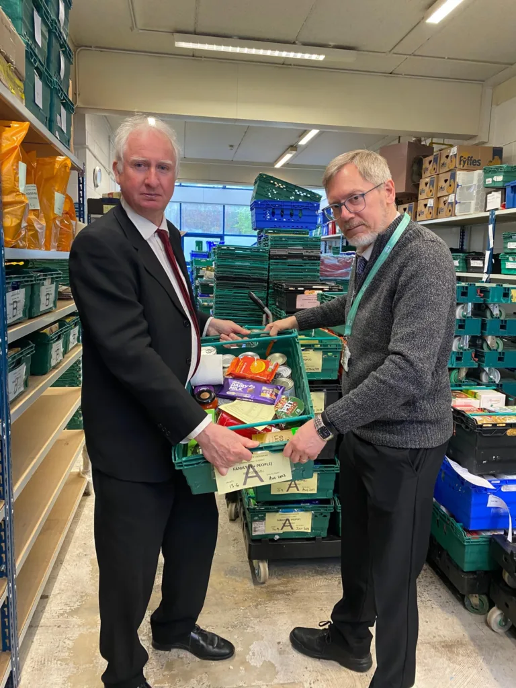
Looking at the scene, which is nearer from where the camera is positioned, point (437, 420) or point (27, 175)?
point (437, 420)

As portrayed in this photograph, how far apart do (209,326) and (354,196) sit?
861mm

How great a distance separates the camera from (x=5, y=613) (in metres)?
1.68

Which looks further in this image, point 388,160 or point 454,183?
point 388,160

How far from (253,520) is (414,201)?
16.9 ft

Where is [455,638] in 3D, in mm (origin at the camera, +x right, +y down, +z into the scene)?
(868, 1293, 2094)

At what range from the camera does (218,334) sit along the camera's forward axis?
6.84 feet

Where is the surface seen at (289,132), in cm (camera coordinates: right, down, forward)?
(54, -368, 827)

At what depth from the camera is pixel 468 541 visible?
7.13ft

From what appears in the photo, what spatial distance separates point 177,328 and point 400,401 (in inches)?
28.0

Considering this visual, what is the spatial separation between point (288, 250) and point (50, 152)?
66.6 inches

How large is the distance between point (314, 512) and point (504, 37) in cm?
492

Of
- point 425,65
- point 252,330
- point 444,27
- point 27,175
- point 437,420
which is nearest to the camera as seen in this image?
point 437,420

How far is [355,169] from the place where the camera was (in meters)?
1.48

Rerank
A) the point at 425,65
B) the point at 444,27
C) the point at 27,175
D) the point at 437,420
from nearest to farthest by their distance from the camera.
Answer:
the point at 437,420
the point at 27,175
the point at 444,27
the point at 425,65

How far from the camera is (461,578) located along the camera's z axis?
221 cm

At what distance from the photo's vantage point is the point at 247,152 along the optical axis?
10125 millimetres

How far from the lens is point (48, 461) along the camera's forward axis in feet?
9.04

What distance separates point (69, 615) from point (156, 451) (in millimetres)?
1252

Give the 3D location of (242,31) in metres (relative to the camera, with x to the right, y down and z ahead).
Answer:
(-0.15, -3.14, 4.80)

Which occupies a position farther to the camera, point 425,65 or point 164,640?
point 425,65

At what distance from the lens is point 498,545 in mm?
2117

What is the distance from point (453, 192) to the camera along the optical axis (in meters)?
4.99
